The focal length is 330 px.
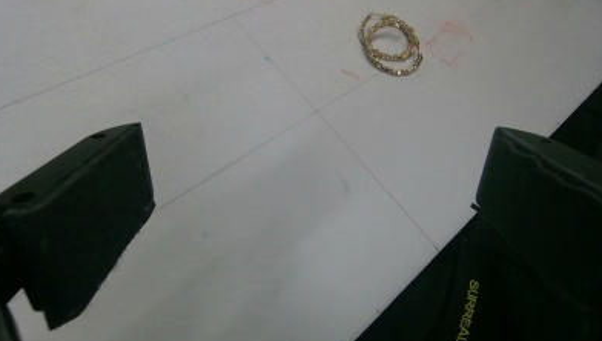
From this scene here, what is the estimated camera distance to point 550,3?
31.4 cm

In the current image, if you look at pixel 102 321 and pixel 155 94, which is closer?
pixel 102 321

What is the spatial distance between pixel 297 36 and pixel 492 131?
0.15m

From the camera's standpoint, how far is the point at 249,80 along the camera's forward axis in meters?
0.21

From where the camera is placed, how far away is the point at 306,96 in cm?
21.1

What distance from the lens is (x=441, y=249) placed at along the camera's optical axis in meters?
0.19

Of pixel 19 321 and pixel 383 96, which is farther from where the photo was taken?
pixel 383 96

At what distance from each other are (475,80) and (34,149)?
0.931 ft

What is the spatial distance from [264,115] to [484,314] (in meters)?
0.16

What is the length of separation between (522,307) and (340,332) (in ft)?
0.33

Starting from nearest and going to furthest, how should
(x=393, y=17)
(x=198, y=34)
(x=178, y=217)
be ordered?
(x=178, y=217) < (x=198, y=34) < (x=393, y=17)

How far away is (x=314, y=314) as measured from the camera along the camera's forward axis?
16.0 cm

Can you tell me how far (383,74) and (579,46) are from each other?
204 millimetres

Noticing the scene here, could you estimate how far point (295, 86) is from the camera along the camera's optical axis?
0.697ft

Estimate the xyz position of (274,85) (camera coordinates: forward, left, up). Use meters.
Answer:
(0.209, 0.017, 0.054)

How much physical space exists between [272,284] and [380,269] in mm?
57

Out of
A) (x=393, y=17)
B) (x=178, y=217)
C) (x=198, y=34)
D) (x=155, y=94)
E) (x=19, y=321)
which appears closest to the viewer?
(x=19, y=321)

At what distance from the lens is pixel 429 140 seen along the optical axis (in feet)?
0.72

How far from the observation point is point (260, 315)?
154 millimetres

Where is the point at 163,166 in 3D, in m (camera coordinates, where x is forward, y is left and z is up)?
(0.172, 0.072, 0.002)

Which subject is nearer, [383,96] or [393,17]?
[383,96]

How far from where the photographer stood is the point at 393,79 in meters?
0.23

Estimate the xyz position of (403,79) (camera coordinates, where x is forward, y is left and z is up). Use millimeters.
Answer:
(236, -72, 64)
